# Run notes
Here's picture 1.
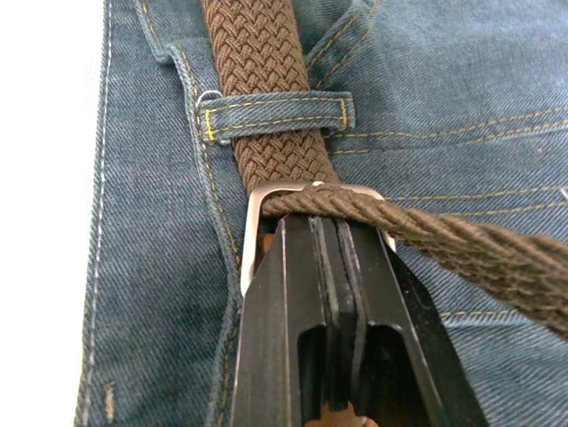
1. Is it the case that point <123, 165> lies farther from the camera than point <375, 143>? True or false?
false
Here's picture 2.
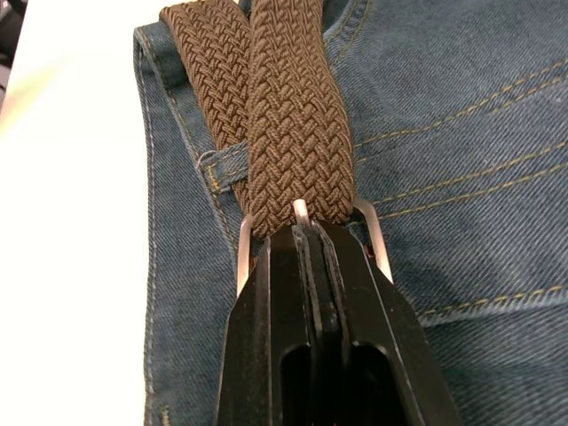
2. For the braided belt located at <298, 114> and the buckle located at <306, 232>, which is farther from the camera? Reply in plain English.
The braided belt is farther.
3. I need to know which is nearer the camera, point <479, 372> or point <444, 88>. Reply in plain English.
Point <479, 372> is in front.
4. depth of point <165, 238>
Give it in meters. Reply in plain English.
0.133 metres, roughly.
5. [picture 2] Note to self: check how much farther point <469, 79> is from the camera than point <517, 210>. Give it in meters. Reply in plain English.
0.025 metres.
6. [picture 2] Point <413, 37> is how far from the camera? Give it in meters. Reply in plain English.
Maybe 0.139 metres.
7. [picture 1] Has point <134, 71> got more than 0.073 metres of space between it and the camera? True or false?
true
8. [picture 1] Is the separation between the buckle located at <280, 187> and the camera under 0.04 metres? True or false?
false
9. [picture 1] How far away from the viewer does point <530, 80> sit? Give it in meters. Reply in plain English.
0.165 metres, roughly.
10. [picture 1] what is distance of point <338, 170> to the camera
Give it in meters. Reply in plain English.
0.129 metres or so.
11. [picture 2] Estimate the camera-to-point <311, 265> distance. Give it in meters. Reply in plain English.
Estimated at 0.070 metres.
